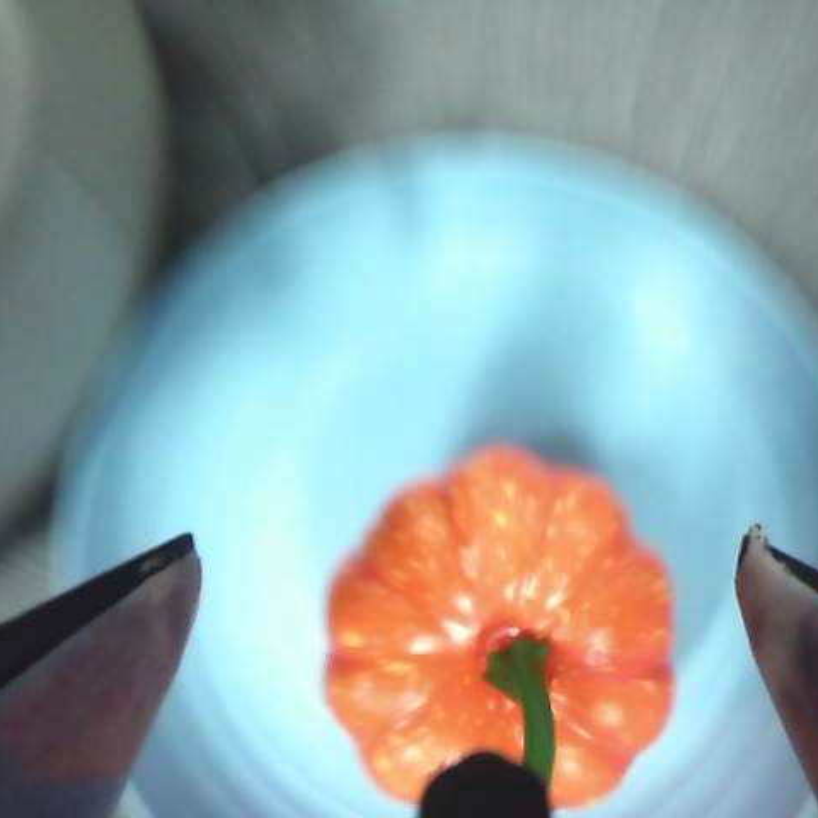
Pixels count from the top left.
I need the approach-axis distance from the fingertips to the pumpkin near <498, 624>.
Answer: The pumpkin near <498, 624> is 1.2 centimeters ahead.
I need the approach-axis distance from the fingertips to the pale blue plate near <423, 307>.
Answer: The pale blue plate near <423, 307> is 10.1 centimeters ahead.
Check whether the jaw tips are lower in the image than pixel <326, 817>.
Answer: Nope.
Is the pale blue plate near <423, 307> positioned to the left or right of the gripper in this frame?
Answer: Left for the pale blue plate near <423, 307>.
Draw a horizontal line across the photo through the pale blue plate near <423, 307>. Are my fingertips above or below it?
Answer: The fingertips appear below the pale blue plate near <423, 307> in the photo.
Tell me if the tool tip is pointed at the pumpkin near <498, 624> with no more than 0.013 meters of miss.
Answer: Nope.
